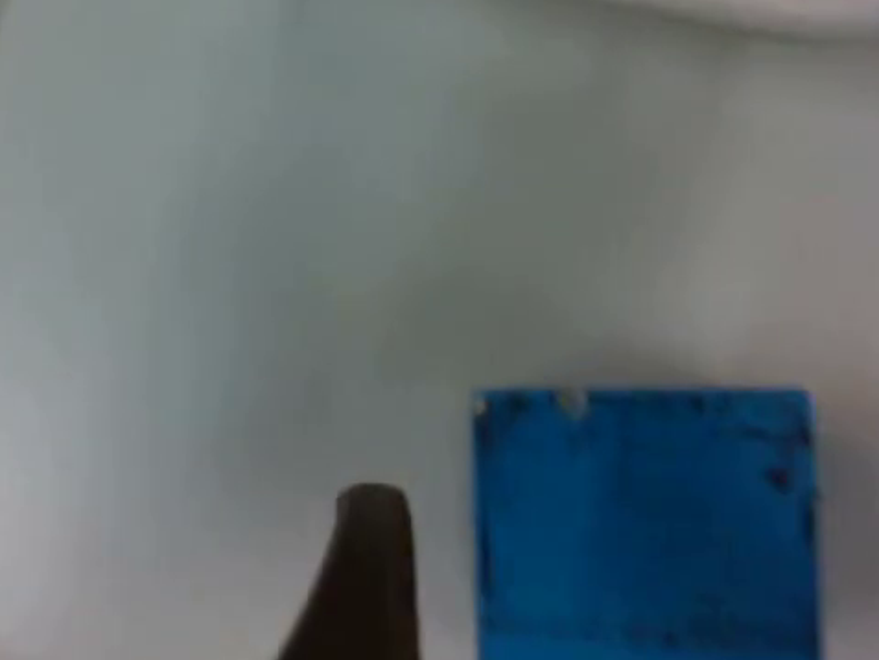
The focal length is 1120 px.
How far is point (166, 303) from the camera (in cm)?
24.6
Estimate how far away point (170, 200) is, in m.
0.25
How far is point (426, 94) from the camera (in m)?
0.25
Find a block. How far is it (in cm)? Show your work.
Pixel: (647, 528)
Edges: (476, 531), (815, 531)
Size in the image = 815 − 476 = 339 px
Physical size ≈ 4.9 cm
Distance = focal length × physical size ÷ size in the image = 1120 × 4.9 ÷ 339 = 16.2 cm
